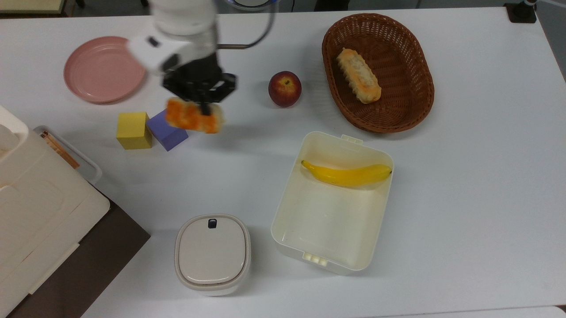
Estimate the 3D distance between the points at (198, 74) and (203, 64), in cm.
1.9
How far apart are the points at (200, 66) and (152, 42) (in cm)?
8.1
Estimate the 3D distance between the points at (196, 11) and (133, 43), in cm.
10.5
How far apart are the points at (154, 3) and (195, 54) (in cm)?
9.2
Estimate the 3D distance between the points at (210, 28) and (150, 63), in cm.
9.6
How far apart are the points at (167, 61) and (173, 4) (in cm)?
8.4
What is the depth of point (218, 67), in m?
0.646
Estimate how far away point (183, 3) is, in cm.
48.3
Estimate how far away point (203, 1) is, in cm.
50.4
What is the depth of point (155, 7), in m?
0.499
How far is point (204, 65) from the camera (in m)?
0.597
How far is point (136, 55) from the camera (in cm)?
53.5
